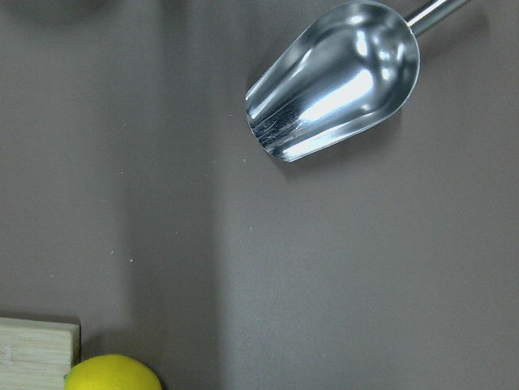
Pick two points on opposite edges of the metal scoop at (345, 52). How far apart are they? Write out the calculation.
Physical span ≈ 9.5 cm
Edges: (315, 22), (399, 107)
Apparent span = √((399 - 315)² + (107 - 22)²) = 120 px
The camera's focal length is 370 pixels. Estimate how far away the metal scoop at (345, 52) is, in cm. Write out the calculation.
Distance from the camera = focal length · physical span / apparent span = 370 · 9.5 / 120 = 29.3 cm
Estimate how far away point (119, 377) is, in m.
0.323
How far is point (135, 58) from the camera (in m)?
0.343
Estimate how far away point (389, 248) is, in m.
0.346
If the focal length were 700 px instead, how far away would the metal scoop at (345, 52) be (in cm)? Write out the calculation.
Distance from the camera = focal length · physical span / apparent span = 700 · 9.5 / 120 = 55.4 cm
